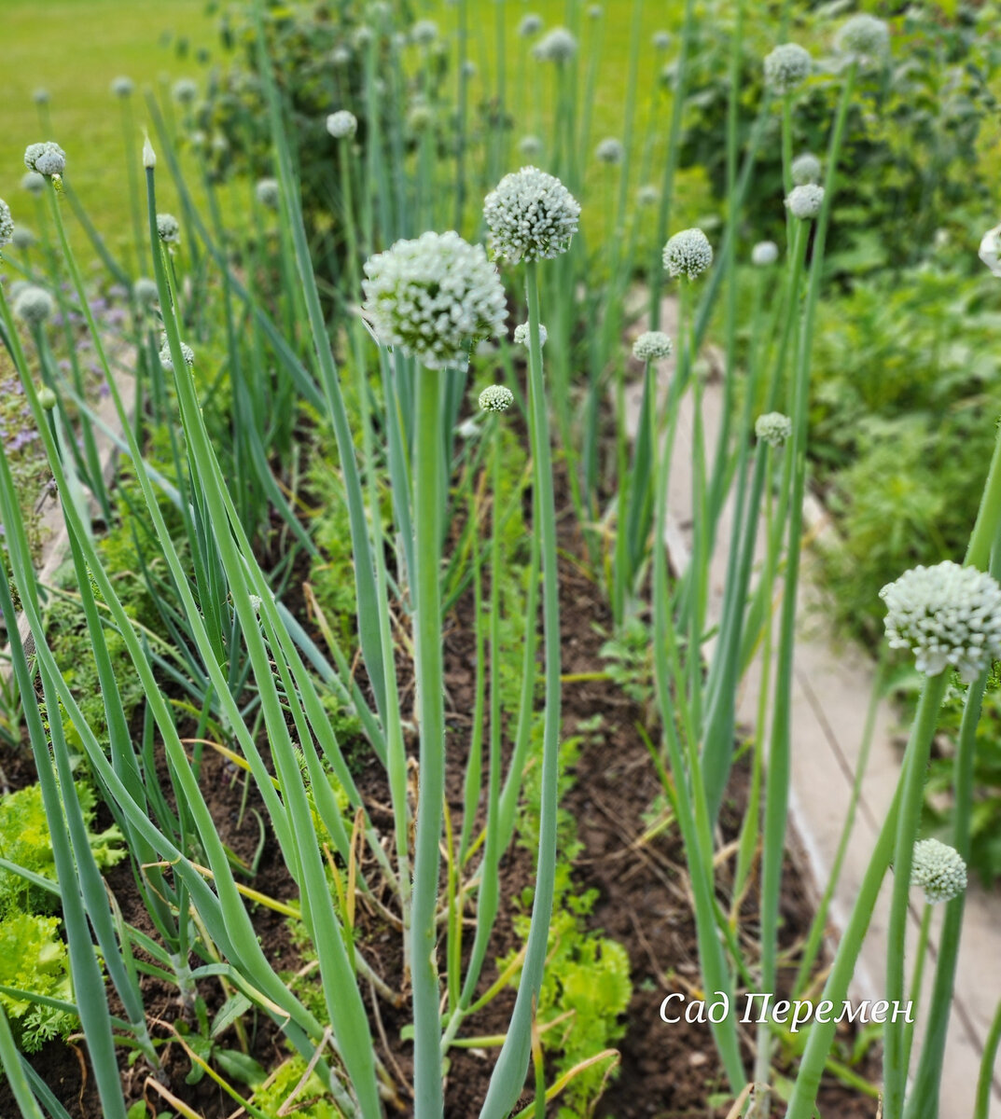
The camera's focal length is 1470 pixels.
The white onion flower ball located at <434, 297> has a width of 63 millimetres.
